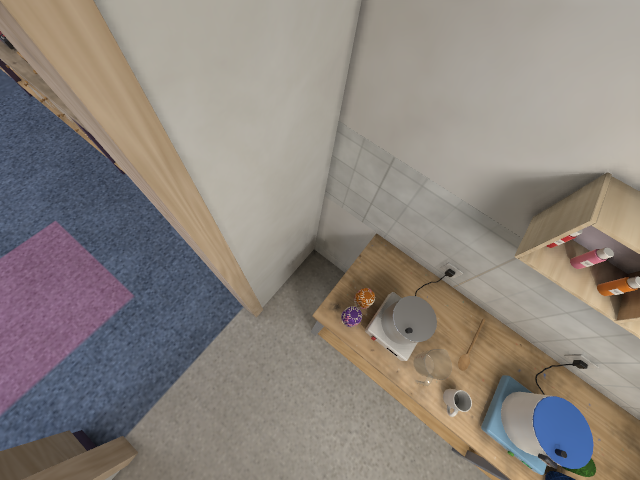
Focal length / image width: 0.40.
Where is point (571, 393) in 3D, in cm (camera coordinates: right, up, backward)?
(119.5, -72.9, -129.1)

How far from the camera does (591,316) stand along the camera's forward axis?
1.020 metres

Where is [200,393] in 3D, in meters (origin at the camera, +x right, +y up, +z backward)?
(-0.824, -1.058, -1.873)

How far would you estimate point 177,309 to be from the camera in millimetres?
2082

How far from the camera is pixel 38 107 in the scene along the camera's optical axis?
2745 millimetres

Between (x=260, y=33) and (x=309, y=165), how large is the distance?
62.7 cm

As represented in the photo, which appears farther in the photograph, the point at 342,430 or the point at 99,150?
the point at 99,150

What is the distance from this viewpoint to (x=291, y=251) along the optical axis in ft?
5.914

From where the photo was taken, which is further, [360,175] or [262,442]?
[262,442]

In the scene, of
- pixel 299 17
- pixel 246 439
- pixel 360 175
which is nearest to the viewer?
pixel 299 17

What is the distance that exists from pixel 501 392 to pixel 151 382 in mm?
2101

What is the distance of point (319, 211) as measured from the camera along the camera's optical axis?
1.758 m

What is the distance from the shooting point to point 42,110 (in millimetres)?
2734

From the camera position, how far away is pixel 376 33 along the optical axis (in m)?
0.785

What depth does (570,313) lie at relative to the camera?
3.525 ft

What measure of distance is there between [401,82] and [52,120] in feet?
11.539

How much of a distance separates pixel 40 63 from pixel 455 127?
924 mm

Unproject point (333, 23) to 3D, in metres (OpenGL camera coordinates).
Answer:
(0.035, 0.565, -0.710)

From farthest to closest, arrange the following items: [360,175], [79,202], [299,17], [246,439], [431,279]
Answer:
[79,202] → [246,439] → [431,279] → [360,175] → [299,17]

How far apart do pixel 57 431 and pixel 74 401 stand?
16.9cm

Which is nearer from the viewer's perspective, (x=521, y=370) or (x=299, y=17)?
(x=299, y=17)

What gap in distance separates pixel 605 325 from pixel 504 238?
1.615ft

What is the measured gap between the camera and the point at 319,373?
199.2 centimetres
